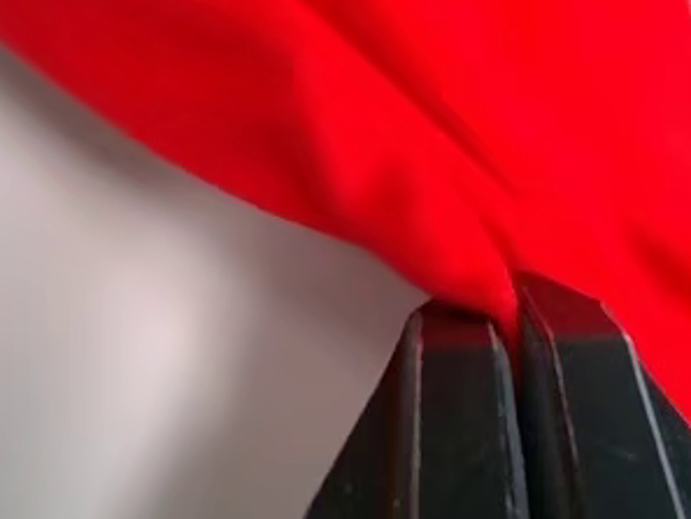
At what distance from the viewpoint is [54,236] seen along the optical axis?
0.101 meters

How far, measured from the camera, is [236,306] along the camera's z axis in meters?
0.101

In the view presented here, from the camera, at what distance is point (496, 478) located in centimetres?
6.3

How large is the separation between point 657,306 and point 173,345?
58mm

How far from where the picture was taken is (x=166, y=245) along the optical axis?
0.101 m

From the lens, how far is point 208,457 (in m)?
0.100

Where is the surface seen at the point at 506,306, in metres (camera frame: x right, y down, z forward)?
(0.014, 0.004, 0.078)

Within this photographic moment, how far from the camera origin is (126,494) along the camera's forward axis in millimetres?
98

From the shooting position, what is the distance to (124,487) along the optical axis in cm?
9.8

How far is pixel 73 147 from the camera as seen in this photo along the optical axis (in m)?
0.103

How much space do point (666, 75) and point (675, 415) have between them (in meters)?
0.076

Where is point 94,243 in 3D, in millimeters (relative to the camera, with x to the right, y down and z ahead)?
(-27, -2, 102)

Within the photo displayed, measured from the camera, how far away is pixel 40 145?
0.103 metres

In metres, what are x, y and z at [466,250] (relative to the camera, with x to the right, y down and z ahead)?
(0.011, -0.001, 0.085)

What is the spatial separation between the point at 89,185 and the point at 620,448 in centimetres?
6.5
